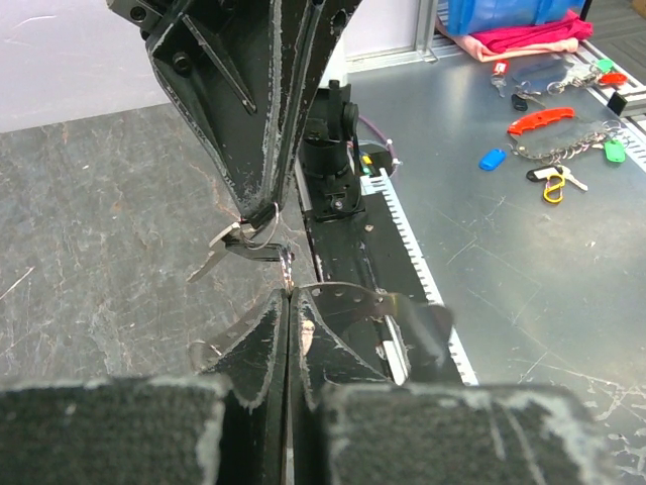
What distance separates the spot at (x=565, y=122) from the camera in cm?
69.1 centimeters from the camera.

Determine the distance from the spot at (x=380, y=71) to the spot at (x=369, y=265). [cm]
Around 45.1 centimeters.

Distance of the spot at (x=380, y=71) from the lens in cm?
Depth: 82.0 centimeters.

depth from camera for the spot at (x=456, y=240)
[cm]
I'd estimate 55.6 centimeters.

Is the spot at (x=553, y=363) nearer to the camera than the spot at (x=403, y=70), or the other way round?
Looks like the spot at (x=553, y=363).

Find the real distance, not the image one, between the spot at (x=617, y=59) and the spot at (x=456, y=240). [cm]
They're about 232.7 centimeters apart.

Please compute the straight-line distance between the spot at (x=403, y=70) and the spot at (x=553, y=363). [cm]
About 57.9 centimeters apart.

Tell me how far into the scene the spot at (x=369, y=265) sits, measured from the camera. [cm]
The camera is 53.5 centimeters from the spot at (x=369, y=265).

